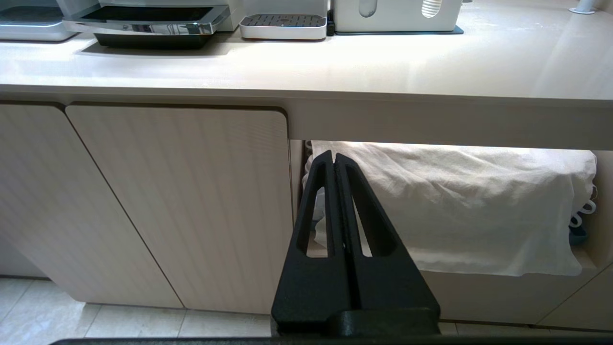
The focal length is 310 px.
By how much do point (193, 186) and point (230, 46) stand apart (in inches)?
12.06

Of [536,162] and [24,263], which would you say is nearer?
[536,162]

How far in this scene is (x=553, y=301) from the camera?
0.952 m

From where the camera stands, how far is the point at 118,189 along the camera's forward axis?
700 mm

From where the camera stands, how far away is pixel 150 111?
547mm

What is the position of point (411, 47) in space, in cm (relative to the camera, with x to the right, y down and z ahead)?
(21.8, -26.6, 64.9)

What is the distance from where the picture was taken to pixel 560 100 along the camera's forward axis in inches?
19.38

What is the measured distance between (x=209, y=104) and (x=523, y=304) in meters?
1.096

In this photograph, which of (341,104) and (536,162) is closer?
(341,104)

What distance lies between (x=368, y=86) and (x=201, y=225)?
517 millimetres

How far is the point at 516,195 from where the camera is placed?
0.793m

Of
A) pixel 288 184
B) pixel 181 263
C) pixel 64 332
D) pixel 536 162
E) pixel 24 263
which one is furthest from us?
pixel 24 263

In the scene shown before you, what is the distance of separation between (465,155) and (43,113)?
95.4cm

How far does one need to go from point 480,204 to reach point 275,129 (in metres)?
0.587

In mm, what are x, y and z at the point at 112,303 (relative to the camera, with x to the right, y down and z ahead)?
(-733, 480, 1167)

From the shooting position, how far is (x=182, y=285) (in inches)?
39.70

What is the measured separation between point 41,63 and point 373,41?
2.196ft

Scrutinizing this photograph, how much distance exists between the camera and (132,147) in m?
0.608

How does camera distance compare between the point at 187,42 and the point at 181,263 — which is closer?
the point at 187,42

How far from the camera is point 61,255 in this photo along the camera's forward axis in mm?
950

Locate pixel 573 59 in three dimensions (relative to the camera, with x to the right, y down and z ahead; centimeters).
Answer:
(51.9, -22.6, 60.2)

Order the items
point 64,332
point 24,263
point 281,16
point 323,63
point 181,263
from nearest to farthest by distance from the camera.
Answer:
point 323,63 → point 281,16 → point 181,263 → point 64,332 → point 24,263

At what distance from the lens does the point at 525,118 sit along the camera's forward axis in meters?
0.519
